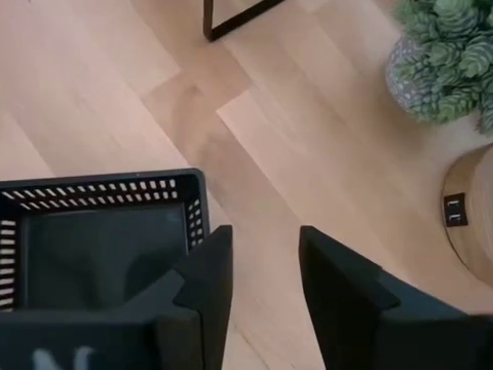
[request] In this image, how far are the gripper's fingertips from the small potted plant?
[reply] 20.7 cm.
